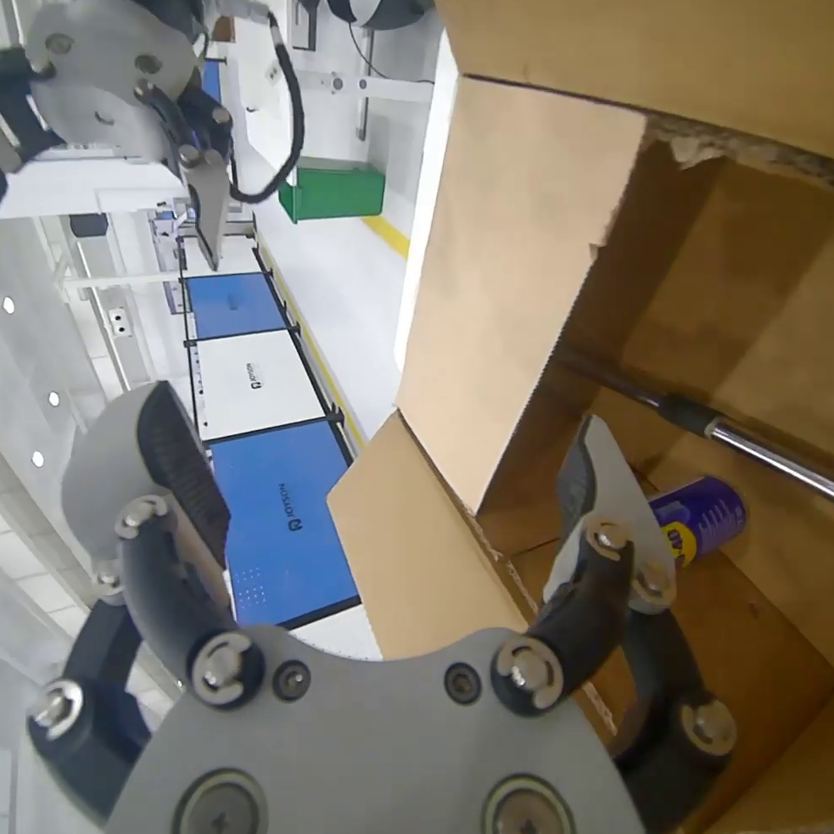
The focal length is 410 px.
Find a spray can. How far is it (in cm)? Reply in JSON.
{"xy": [696, 521], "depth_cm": 23.3}
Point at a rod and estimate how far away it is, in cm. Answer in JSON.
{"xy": [791, 460], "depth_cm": 20.9}
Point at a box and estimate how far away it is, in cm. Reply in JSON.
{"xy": [517, 288], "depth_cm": 19.4}
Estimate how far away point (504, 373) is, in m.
0.215
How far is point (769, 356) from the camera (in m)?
0.219
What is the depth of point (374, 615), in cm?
31.8
